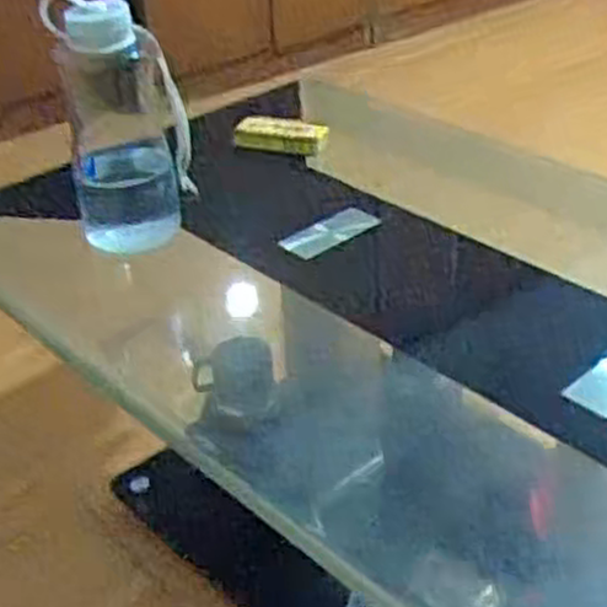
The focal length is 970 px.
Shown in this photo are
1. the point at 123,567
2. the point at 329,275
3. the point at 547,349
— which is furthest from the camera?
the point at 123,567

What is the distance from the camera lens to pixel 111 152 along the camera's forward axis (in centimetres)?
115.1

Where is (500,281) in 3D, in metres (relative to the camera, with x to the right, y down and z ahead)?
(0.213, -0.023, 1.045)

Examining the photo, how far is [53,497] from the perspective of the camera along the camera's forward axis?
1.392 m

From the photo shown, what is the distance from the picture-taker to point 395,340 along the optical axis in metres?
1.048

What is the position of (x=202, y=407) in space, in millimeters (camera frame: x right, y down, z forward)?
(-121, 124, 1158)

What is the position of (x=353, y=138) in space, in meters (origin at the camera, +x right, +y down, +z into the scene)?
(0.073, -0.240, 1.434)

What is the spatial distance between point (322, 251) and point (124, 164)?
24.9 cm

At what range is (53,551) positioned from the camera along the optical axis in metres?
1.329

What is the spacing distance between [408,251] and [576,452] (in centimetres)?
39.2

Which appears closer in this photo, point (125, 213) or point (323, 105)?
point (125, 213)

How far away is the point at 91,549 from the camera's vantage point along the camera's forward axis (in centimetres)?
131.6

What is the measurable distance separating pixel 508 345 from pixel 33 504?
0.748 meters

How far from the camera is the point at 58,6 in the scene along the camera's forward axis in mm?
1036

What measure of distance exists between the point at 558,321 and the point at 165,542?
631mm

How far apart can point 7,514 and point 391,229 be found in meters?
0.695

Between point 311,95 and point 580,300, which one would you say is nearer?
point 580,300

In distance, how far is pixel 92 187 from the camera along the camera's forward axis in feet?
3.729

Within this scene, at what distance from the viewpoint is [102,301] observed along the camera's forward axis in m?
1.234

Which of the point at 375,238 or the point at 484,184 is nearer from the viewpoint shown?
the point at 375,238

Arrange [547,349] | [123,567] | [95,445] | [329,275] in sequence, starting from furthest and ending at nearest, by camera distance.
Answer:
[95,445]
[123,567]
[329,275]
[547,349]

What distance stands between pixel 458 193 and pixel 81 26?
666 millimetres

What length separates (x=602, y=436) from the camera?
32.92 inches
